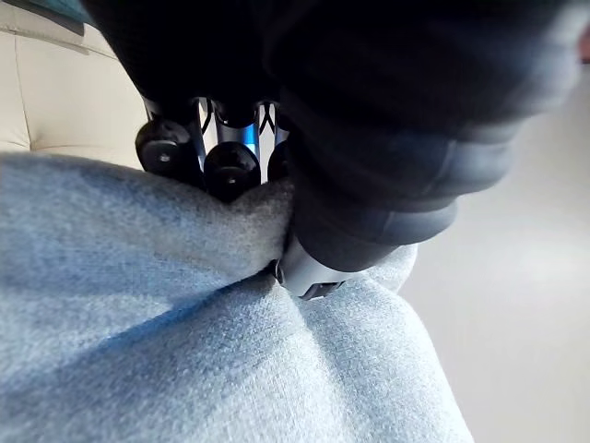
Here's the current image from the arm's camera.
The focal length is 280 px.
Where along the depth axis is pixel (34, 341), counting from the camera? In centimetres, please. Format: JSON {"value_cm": 8.3}
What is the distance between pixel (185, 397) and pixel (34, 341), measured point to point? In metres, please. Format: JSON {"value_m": 0.048}
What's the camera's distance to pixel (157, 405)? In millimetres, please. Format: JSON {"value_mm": 85}
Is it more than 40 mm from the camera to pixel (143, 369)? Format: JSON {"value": true}
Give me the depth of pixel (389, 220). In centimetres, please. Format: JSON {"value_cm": 7.1}
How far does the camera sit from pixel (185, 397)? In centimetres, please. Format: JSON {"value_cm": 8.7}
